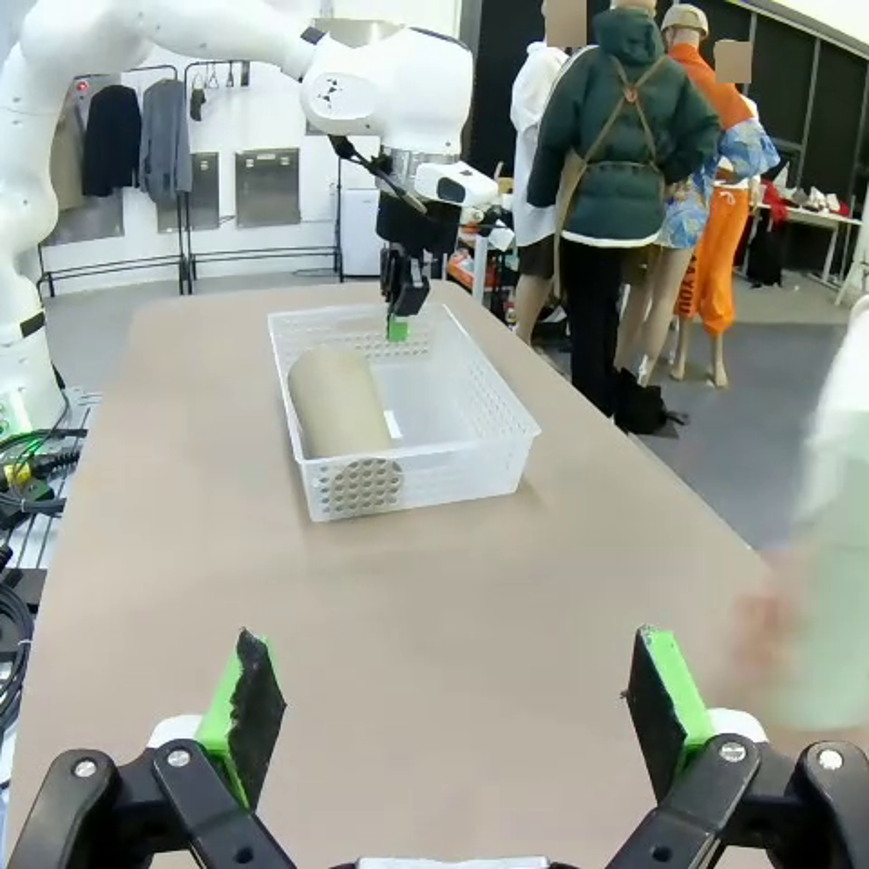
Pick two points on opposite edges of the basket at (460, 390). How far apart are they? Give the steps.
Real size ≈ 20.9 cm
Opposite edges: (288, 419), (508, 387)
Apparent size = sqrt((508 - 288)^2 + (419 - 387)^2) = 222 px
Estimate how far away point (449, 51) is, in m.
0.557
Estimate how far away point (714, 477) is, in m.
2.312
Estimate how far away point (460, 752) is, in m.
0.372
